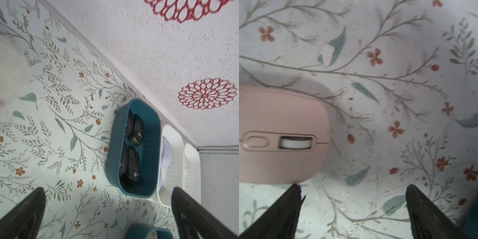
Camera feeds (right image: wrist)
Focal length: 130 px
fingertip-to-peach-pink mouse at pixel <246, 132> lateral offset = Left: 63mm.
